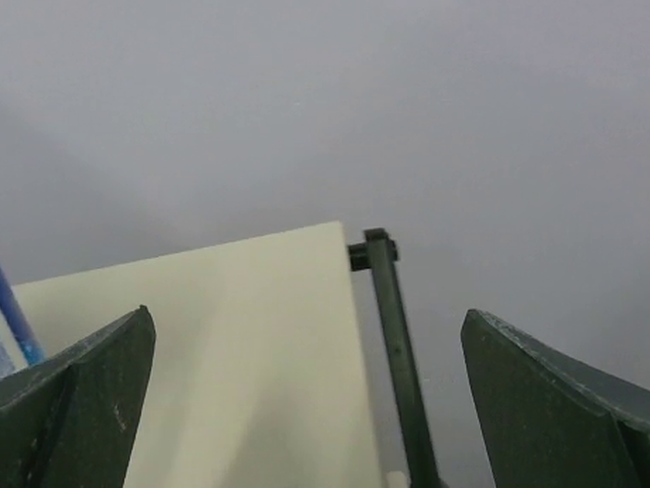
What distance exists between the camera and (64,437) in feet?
0.310

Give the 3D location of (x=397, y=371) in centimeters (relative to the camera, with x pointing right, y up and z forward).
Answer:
(3.4, -5.9, 25.9)

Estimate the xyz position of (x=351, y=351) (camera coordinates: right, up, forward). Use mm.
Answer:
(10, -40, 205)

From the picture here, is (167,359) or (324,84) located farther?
(324,84)

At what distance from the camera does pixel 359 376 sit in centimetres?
19.3

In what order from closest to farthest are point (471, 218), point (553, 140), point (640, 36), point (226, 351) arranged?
point (226, 351) < point (640, 36) < point (553, 140) < point (471, 218)

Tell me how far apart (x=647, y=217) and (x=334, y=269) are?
0.276 m

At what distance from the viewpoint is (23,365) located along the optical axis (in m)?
0.186

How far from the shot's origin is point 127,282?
0.287 meters

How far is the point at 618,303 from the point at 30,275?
51.4 centimetres

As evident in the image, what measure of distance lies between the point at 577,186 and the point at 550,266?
2.71 inches

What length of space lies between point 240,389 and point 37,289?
0.169 m

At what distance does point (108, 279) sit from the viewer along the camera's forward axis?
29.5cm

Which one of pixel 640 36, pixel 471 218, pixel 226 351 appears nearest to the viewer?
pixel 226 351

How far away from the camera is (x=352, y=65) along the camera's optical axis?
1.260 ft

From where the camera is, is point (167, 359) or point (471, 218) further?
point (471, 218)

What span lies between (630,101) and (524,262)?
0.137 meters

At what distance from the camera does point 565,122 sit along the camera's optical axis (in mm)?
382

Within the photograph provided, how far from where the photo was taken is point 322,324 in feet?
0.732

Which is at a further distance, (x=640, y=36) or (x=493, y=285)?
(x=493, y=285)

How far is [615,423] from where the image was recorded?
3.07 inches

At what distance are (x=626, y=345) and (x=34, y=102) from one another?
1.697ft

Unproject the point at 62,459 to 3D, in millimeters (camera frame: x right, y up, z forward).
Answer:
(-45, -37, 94)
